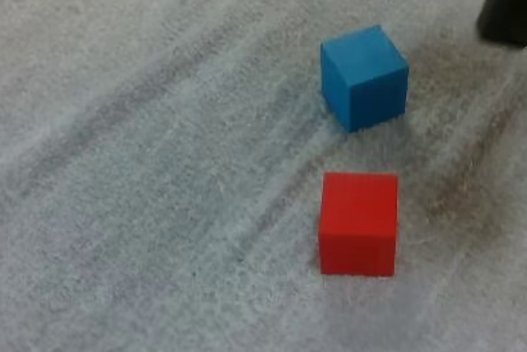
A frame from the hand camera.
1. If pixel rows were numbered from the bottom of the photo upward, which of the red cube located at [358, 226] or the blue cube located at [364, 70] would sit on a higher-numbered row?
The blue cube
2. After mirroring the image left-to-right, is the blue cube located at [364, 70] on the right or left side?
Left
